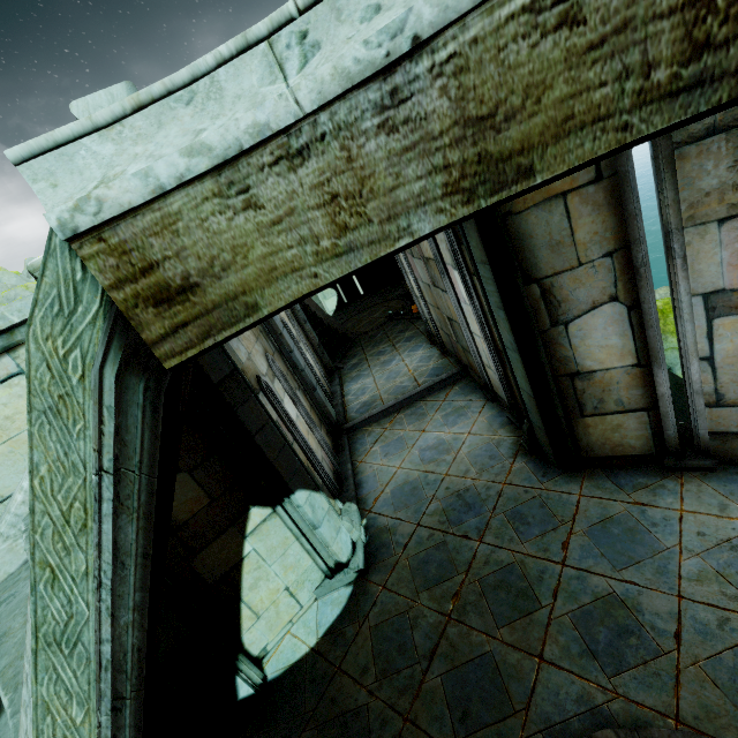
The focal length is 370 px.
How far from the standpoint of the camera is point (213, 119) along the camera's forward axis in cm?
101

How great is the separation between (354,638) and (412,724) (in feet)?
3.48

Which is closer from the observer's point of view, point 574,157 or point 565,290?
point 574,157

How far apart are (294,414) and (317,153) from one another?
17.4ft

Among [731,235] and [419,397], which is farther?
[419,397]

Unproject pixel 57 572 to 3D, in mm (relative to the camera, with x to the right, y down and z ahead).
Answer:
(-993, 648, 1175)

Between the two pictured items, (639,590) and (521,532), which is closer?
(639,590)

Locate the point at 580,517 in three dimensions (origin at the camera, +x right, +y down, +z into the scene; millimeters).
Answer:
(2426, 1699, 4230)

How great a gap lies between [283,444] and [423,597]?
2.40m

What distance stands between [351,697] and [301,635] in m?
1.04

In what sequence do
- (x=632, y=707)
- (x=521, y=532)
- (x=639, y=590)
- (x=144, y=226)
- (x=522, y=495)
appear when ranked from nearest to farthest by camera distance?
(x=144, y=226) → (x=632, y=707) → (x=639, y=590) → (x=521, y=532) → (x=522, y=495)

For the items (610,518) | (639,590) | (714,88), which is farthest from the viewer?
(610,518)

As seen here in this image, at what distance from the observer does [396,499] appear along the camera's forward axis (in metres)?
5.78

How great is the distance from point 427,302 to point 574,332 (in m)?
5.06

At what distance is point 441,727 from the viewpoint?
321 centimetres

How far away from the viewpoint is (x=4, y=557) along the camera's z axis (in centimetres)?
267

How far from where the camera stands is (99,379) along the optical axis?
1236 millimetres

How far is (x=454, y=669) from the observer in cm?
352

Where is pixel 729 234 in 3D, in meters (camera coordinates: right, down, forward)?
(2.88, -1.08, 2.95)

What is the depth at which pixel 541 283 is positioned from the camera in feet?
12.3

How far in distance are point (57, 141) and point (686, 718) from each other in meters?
4.67

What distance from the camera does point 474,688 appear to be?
131 inches

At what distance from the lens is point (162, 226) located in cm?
102
